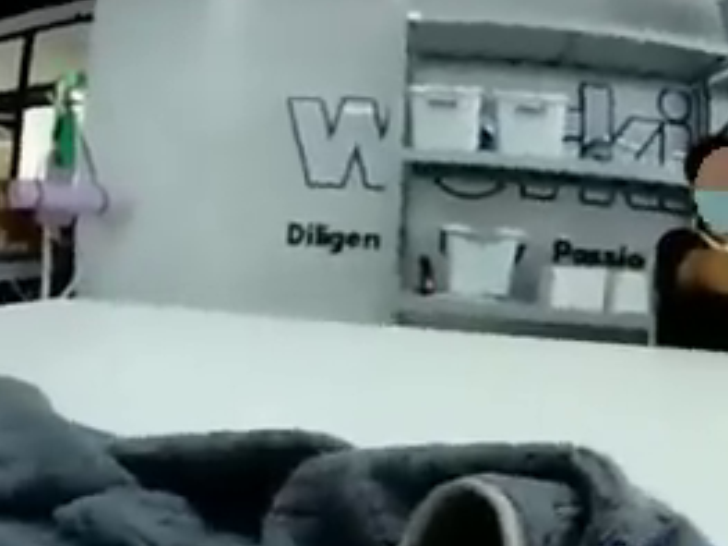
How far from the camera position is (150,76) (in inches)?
109.84

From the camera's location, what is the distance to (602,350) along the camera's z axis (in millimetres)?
996

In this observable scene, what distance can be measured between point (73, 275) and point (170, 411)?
2742 mm

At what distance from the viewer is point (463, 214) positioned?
2.764m

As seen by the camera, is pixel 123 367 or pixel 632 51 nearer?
pixel 123 367

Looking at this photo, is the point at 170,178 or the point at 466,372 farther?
the point at 170,178

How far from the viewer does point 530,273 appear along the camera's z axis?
8.986ft

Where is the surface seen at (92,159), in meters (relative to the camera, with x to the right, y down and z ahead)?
(-1.418, -0.621, 2.830)

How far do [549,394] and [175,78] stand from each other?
267.7cm

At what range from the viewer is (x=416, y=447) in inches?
10.20

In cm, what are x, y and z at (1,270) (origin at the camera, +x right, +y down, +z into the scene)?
(-170.3, -3.1, 239.3)

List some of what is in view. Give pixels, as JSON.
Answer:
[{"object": "seated person", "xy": [726, 275]}]

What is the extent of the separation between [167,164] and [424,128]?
1379 mm

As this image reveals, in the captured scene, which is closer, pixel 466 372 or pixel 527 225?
pixel 466 372

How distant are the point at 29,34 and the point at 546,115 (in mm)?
3644

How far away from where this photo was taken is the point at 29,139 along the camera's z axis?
11.731ft

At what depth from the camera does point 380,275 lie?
9.298 feet

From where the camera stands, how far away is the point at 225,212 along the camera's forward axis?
289.2 cm
